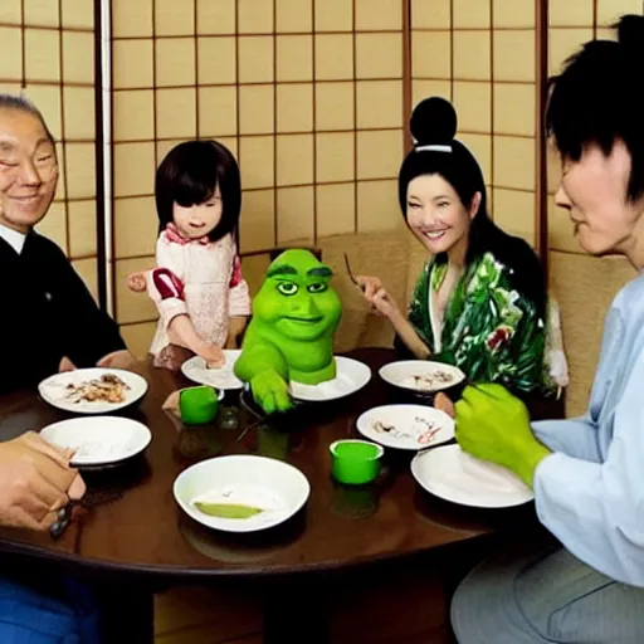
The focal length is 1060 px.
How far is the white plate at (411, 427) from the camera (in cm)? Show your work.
Edge pixels: (356, 427), (454, 427)
Real size: about 17.2 cm
Size in pixels = 454 - 356 = 98 px
Distance = focal length * real size / size in pixels = 1060 * 17.2 / 98 = 186.0 cm
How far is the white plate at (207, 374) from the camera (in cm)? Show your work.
Edge pixels: (180, 370), (234, 367)
Real size: about 10.8 cm
Size in pixels = sqrt((234 - 180)^2 + (370 - 367)^2) = 54 px
Distance = focal length * real size / size in pixels = 1060 * 10.8 / 54 = 212.0 cm
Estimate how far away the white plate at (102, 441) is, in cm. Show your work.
Edge pixels: (40, 436), (151, 432)
Real size: about 18.8 cm
Size in pixels = sqrt((151 - 40)^2 + (436 - 432)^2) = 111 px
Distance = focal length * real size / size in pixels = 1060 * 18.8 / 111 = 179.5 cm
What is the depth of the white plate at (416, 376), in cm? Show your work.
Edge pixels: (378, 374), (465, 378)
Real size: about 17.7 cm
Size in pixels = sqrt((465 - 378)^2 + (378 - 374)^2) = 87 px
Distance = focal length * real size / size in pixels = 1060 * 17.7 / 87 = 215.7 cm
